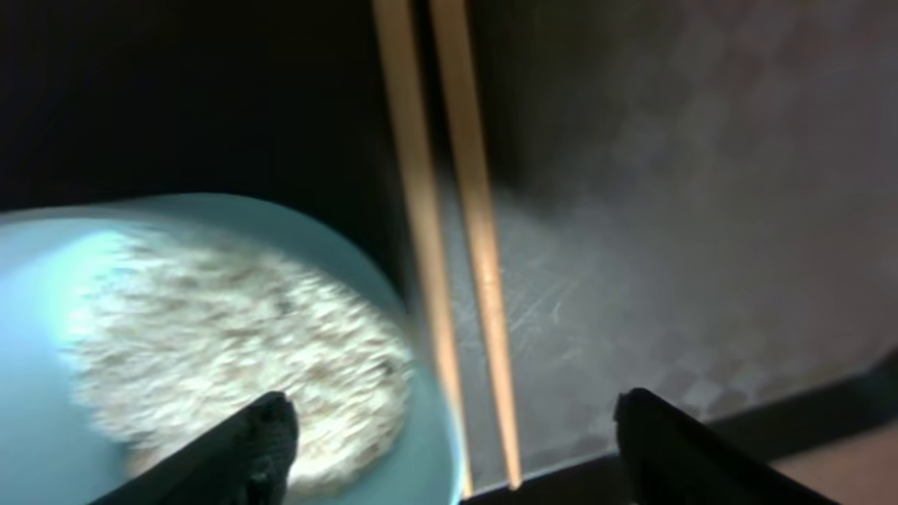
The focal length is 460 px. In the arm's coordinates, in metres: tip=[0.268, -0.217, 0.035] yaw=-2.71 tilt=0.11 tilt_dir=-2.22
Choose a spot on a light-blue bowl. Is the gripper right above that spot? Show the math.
Light-blue bowl: pixel (61, 462)
Spot straight below the gripper: (434, 309)
Offset right in the image ≈ -0.101 m
Offset up in the image ≈ -0.031 m
Image right, in the arm's axes = (cos(yaw), sin(yaw)) = (cos(-2.71), sin(-2.71)) = (-0.908, -0.418)
Image up, in the arm's axes = (-sin(yaw), cos(yaw)) = (0.418, -0.908)
Move = offset right × image right + offset up × image up = -0.101 × (-0.908, -0.418) + (-0.031) × (0.418, -0.908) = (0.079, 0.070) m
Target = tip + move = (0.268, -0.217) + (0.079, 0.070) = (0.347, -0.147) m
Length of the move = √(0.079² + 0.070²) = 0.106 m
Lined up (within 0.02 m)? 0.106 ≥ 0.02, so no
